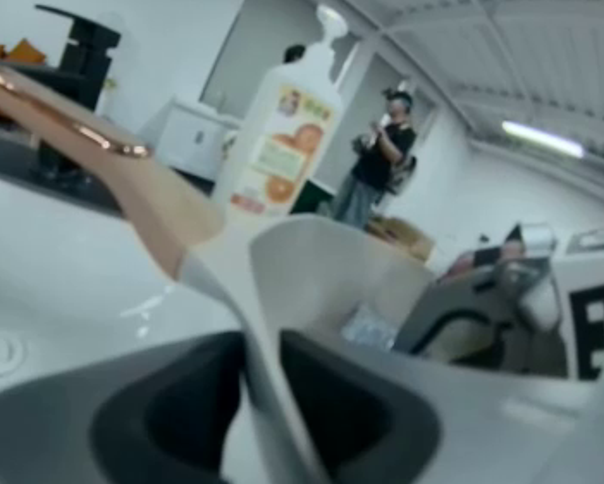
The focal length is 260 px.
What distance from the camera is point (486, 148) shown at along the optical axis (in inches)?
150.35

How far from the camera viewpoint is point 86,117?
0.088m

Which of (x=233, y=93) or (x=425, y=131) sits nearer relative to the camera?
(x=233, y=93)

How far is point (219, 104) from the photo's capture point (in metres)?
2.395

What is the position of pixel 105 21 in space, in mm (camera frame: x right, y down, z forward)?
(-1774, -2021, 1435)

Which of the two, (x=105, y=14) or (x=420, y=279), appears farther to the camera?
(x=105, y=14)

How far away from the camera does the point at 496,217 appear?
383.6cm

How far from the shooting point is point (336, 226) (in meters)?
0.246

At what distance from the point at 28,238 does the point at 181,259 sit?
0.594 feet

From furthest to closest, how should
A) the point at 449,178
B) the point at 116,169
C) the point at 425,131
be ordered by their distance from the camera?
the point at 449,178 → the point at 425,131 → the point at 116,169

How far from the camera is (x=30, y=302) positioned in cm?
11.3

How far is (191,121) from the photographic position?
197.3 cm

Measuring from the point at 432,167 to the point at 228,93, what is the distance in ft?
11.050

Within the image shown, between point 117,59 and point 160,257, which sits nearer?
point 160,257

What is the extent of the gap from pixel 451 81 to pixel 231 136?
372.7 cm

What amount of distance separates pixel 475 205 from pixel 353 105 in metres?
2.778

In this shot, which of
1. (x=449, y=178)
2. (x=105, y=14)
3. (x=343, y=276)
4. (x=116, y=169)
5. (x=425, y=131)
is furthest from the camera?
(x=449, y=178)

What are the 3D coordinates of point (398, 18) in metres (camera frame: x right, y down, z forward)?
(1.205, -2.469, 2.257)

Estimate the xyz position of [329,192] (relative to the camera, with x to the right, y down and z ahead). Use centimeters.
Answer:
(31.8, -55.8, 289.8)

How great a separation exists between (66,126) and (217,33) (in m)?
2.896

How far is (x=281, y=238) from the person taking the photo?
18.7cm

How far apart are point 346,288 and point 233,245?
170 mm

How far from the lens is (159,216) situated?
0.090 meters
